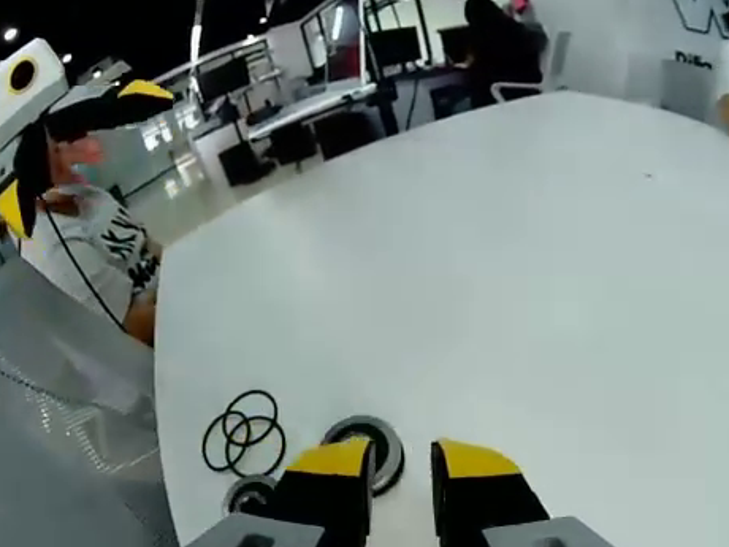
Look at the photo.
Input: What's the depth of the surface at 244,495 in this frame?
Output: ~13.5 centimetres
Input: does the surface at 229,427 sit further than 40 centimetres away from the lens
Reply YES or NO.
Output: NO
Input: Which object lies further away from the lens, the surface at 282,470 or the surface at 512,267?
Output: the surface at 512,267
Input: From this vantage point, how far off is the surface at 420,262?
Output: ~27.8 centimetres
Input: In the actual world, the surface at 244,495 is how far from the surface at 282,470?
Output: ~3.1 centimetres
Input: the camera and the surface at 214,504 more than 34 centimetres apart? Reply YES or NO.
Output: NO
